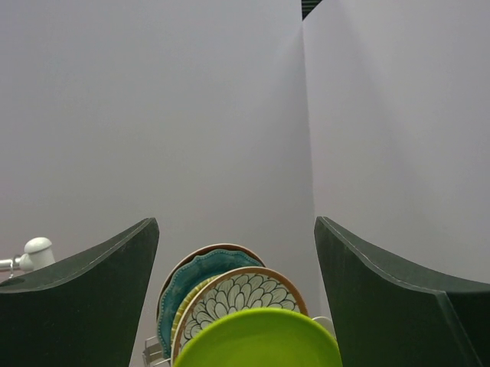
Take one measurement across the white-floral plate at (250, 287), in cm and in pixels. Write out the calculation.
Actual size ≈ 16.9 cm
Edge pixels: (178, 325), (292, 284)
Size in the image = √((292 - 178)² + (325 - 284)²) = 121 px
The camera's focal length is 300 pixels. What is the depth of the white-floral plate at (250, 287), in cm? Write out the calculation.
Depth = focal length · actual size / size in the image = 300 · 16.9 / 121 = 41.9 cm
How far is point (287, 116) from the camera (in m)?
0.758
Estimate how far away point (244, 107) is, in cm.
73.0
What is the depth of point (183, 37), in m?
0.670
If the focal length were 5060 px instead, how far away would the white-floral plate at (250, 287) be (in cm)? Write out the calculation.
Depth = focal length · actual size / size in the image = 5060 · 16.9 / 121 = 706.7 cm
